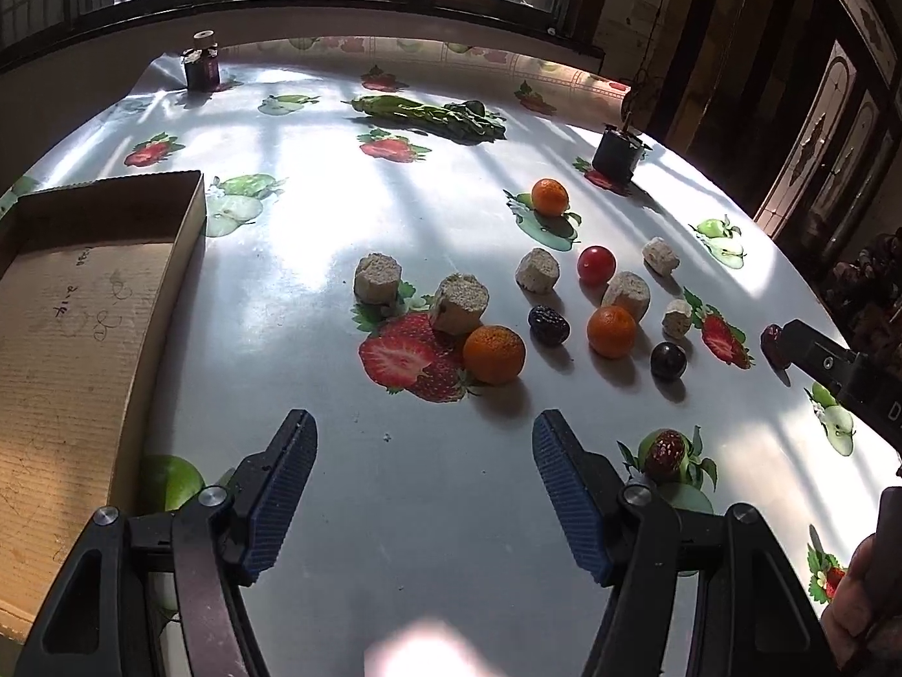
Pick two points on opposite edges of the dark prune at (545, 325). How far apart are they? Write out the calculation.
Actual size ≈ 2.7 cm
Opposite edges: (528, 313), (565, 340)
Apparent size = sqrt((565 - 528)^2 + (340 - 313)^2) = 46 px
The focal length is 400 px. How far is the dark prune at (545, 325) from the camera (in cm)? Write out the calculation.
Depth = focal length * actual size / apparent size = 400 * 2.7 / 46 = 23.5 cm
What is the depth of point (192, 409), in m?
0.16
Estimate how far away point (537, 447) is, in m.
0.11
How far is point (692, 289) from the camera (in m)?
0.31
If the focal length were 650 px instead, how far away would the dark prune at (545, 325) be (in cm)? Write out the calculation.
Depth = focal length * actual size / apparent size = 650 * 2.7 / 46 = 38.2 cm
